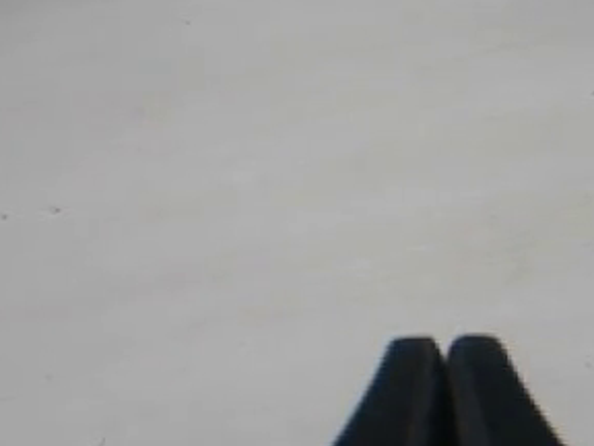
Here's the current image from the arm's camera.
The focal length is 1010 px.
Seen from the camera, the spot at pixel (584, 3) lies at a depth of 544 millimeters.
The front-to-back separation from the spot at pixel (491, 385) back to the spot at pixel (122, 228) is 343 millimeters.
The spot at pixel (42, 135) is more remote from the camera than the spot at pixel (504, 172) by 81 millimeters.
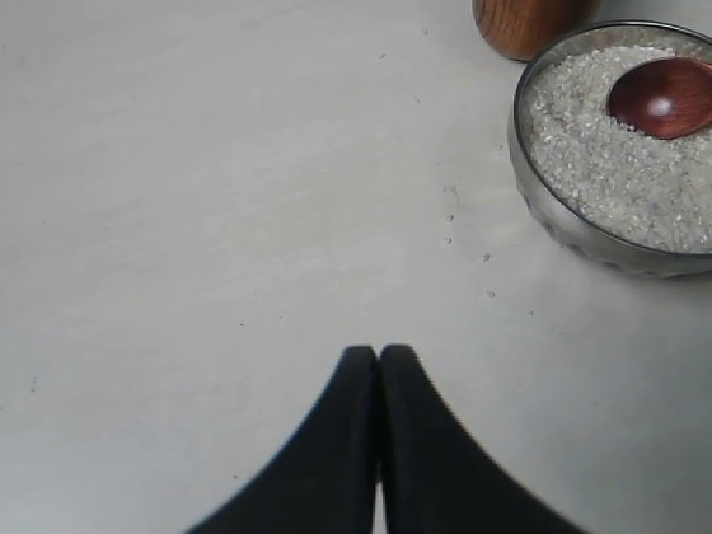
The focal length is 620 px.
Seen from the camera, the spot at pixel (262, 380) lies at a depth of 309 millimeters.
